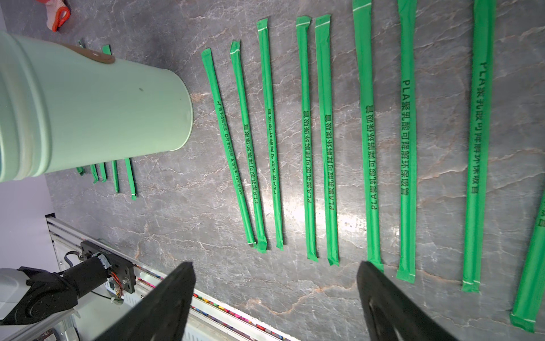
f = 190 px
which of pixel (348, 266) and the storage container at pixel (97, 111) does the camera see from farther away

pixel (348, 266)

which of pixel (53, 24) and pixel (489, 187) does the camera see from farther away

pixel (53, 24)

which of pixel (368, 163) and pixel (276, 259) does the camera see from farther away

pixel (276, 259)

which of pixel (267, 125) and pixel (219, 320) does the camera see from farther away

pixel (219, 320)

